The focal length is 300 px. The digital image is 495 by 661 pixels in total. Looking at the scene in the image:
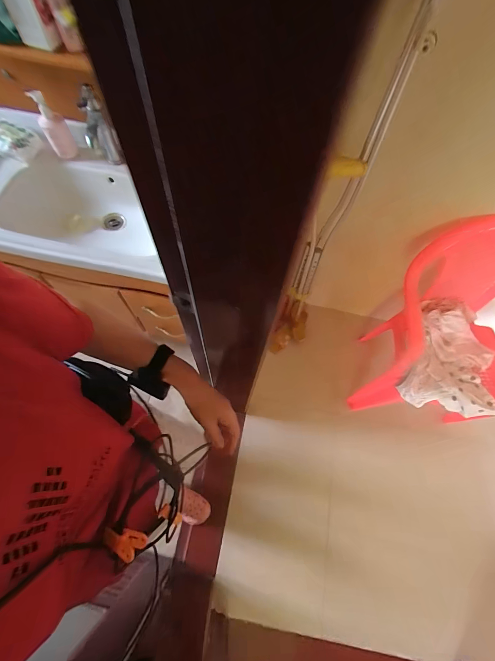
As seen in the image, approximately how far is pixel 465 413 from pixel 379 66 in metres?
1.059

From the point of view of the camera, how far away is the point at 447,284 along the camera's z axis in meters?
1.130

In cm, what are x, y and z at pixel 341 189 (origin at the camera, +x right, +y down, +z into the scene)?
(27.5, -41.3, 86.8)

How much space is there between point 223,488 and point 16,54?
1.488 metres

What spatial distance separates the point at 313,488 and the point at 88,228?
135.0cm

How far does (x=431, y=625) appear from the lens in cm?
115.1

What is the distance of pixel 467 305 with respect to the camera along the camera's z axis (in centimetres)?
115.9

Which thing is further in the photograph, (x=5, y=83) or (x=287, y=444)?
(x=287, y=444)

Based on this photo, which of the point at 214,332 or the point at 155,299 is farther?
the point at 214,332

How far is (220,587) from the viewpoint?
44.98 inches

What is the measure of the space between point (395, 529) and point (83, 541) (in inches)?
54.50

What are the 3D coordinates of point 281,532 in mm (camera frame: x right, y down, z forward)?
(142, 848, 1246)

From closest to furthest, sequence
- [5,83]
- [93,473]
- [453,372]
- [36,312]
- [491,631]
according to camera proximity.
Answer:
[36,312]
[93,473]
[5,83]
[453,372]
[491,631]

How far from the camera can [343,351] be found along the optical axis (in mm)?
1468

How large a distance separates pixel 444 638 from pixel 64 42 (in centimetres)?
220.7

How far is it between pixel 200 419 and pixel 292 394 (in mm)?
1076

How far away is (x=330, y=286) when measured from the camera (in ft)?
5.673

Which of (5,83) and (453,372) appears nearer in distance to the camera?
(5,83)

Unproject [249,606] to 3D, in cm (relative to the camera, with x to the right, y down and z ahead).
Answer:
(0.7, 105.0, 113.2)

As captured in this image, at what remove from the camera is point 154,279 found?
77.6 centimetres

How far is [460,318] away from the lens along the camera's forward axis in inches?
43.98

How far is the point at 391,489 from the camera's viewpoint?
132.9cm

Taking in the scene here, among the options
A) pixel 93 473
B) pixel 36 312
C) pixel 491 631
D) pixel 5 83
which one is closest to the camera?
pixel 36 312
